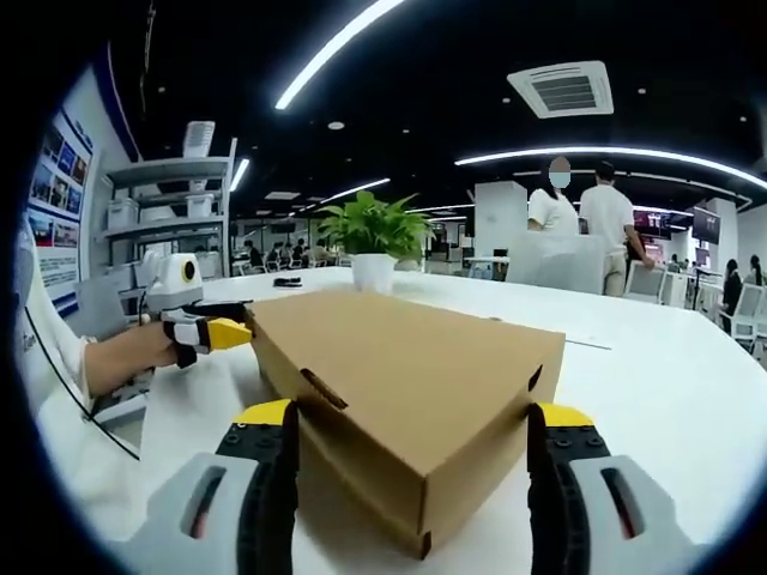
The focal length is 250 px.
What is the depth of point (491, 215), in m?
4.962
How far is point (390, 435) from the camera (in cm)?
7.2
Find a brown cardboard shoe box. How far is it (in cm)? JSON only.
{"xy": [414, 394], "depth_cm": 9.6}
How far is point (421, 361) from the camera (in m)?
0.127
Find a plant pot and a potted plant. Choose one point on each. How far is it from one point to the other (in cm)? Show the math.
Plant pot: pixel (372, 268), depth ≈ 79.6 cm
Potted plant: pixel (376, 232), depth ≈ 75.4 cm
Difference in the image plane ≈ 10.9 cm
Depth difference = 79.6 - 75.4 = 4.2 cm
Total distance = √(difference in the image plane² + depth difference²) = √(10.9² + 4.2²) = 11.7 cm
